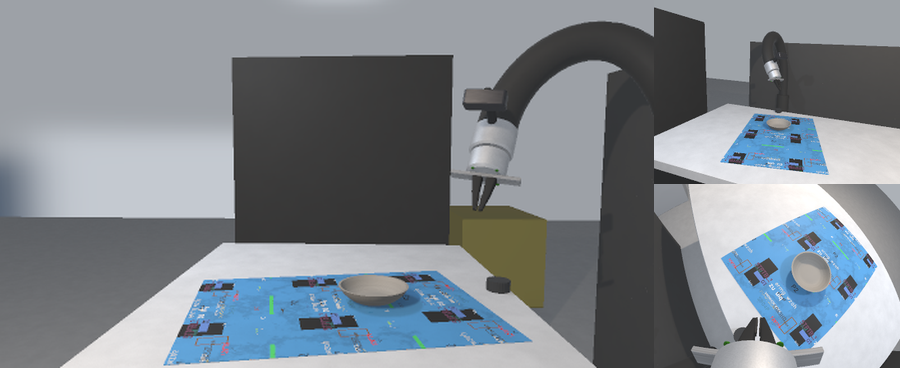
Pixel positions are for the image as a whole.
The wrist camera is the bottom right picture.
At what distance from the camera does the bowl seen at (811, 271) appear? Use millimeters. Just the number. 302
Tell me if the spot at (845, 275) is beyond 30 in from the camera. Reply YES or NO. NO
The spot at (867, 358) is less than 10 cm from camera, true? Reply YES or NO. NO
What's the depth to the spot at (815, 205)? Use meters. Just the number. 0.409
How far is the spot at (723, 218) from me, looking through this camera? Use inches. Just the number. 12.9
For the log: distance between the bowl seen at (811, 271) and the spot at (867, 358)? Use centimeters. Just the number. 29.1
